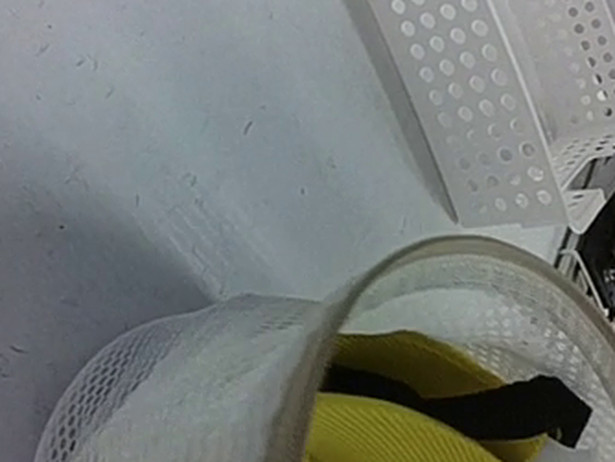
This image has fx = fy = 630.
Find the distance between the spot at pixel <323, 32> and the camera.
A) 10.6 cm
B) 34.4 cm
C) 19.1 cm
D) 61.9 cm
B) 34.4 cm

Does the spot at pixel <26, 442> lie farther from the camera than the spot at pixel <234, 113>?
A) No
B) Yes
A) No

Depth ordering question: the spot at pixel <573, 392> in front of the spot at pixel <153, 30> relative to the camera?
A) Yes
B) No
A) Yes

